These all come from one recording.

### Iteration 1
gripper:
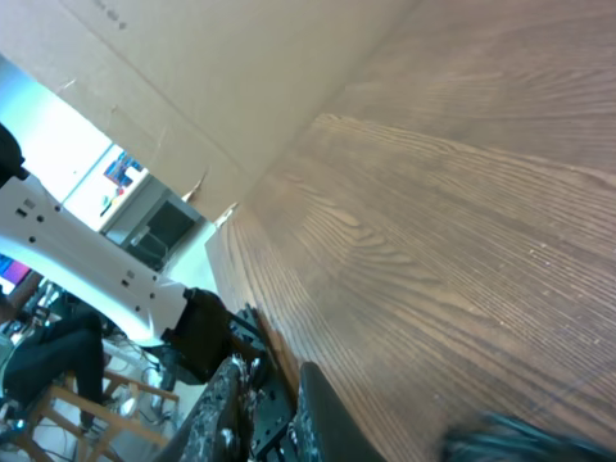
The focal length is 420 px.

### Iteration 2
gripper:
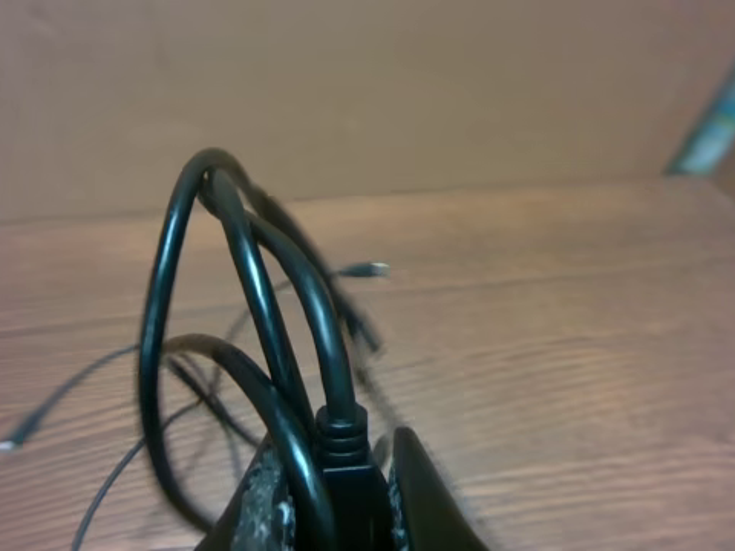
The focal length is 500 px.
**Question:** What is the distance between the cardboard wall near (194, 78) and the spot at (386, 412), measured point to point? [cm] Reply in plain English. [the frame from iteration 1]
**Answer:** The cardboard wall near (194, 78) and the spot at (386, 412) are 80.4 cm apart.

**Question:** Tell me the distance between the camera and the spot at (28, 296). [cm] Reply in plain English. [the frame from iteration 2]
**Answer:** Along the camera's viewing axis, the spot at (28, 296) is 50.8 cm out.


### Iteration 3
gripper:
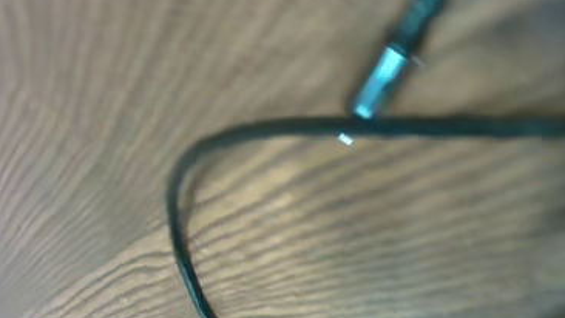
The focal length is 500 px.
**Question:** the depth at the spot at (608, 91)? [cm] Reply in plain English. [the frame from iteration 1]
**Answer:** The camera is separated from the spot at (608, 91) by 44.0 cm.

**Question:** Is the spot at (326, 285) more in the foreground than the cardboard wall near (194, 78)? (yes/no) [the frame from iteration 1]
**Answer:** yes

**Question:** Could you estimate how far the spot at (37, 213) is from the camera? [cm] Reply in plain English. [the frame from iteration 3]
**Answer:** The range from the camera to the spot at (37, 213) is 30.6 cm.

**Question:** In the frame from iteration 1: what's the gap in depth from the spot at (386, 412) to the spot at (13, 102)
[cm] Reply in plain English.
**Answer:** Along the optical axis, the spot at (13, 102) is offset behind the spot at (386, 412) by 274.6 cm.

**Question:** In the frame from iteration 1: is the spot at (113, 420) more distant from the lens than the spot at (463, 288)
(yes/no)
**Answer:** yes

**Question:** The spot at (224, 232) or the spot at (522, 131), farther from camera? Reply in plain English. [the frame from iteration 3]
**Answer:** For the spot at (224, 232) versus the spot at (522, 131), the deeper object is the spot at (224, 232).

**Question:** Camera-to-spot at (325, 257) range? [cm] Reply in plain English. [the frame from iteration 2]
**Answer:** Relative to the camera, the spot at (325, 257) sits at a depth of 57.2 cm.

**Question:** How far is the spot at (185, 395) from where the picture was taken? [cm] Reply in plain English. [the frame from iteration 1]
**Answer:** The spot at (185, 395) has a depth from the camera of 249.3 cm.

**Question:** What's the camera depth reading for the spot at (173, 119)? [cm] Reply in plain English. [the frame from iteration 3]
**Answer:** The camera depth at the spot at (173, 119) is 19.4 cm.

